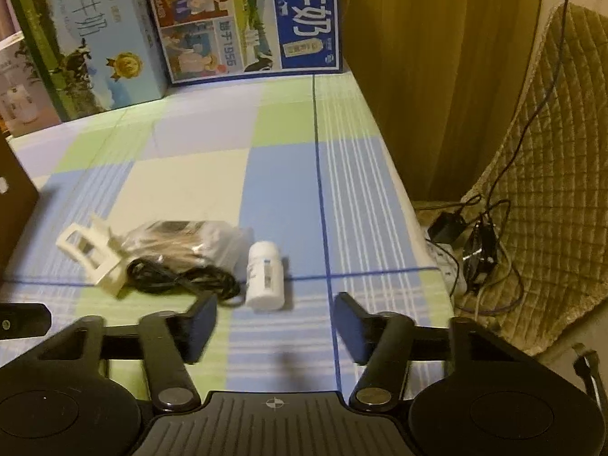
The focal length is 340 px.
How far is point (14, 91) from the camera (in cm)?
44.2
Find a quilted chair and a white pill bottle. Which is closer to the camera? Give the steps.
Quilted chair: pixel (555, 176), depth: about 46.5 cm
White pill bottle: pixel (266, 276), depth: about 24.0 cm
Depths: 24.0 < 46.5
Answer: white pill bottle
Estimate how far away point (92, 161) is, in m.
0.411
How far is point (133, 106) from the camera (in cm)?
50.3
